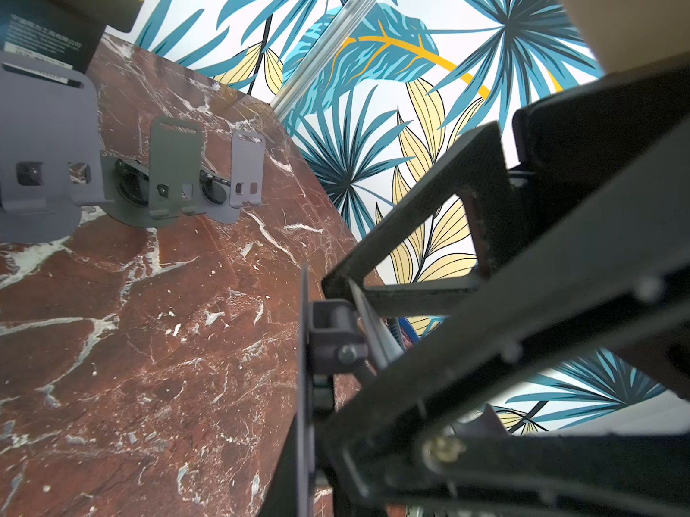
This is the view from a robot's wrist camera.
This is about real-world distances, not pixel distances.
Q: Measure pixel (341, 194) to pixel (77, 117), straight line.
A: 594 mm
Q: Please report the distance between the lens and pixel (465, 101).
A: 611 mm
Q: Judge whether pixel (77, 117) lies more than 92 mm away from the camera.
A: yes
